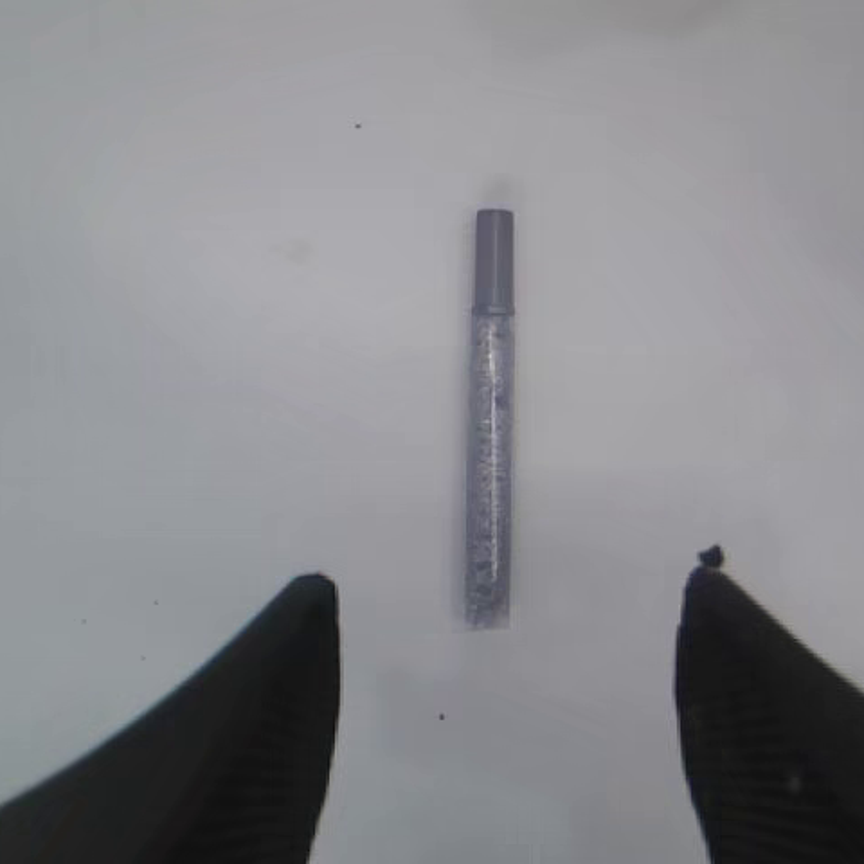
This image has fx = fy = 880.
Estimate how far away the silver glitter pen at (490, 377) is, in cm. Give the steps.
Real size ≈ 12.8 cm
Edges: (486, 627), (493, 211)
Size in pixels = √((493 - 486)² + (627 - 211)²) = 416 px
Depth = focal length · real size / size in pixels = 880 · 12.8 / 416 = 27.1 cm
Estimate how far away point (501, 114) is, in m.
0.279
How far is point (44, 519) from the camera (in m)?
0.268
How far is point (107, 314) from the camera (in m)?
0.269
